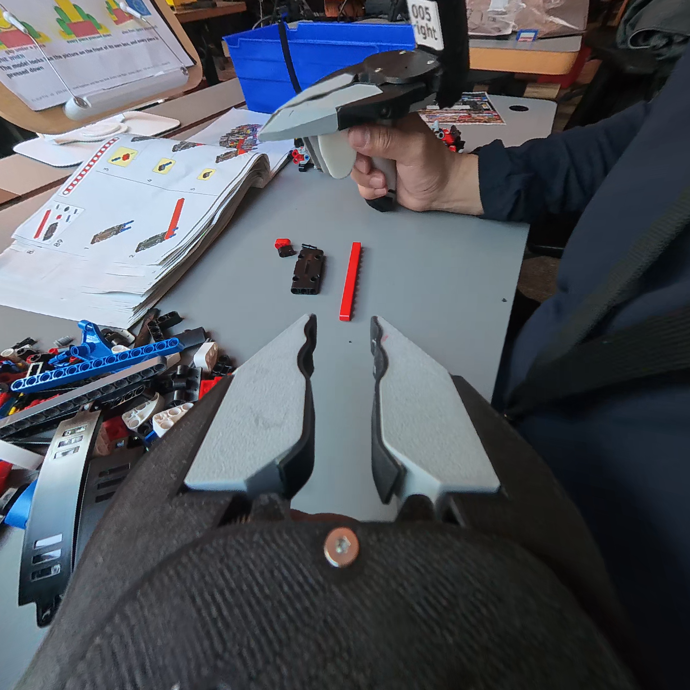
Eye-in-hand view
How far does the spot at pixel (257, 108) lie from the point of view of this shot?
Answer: 56.8 cm
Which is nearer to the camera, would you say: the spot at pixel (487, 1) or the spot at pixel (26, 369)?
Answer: the spot at pixel (26, 369)
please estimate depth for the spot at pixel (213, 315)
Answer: 24.2 cm
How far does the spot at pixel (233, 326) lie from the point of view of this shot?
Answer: 23.5 cm
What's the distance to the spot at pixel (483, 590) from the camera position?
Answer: 4.5 cm
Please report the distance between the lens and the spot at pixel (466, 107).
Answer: 55.9 cm
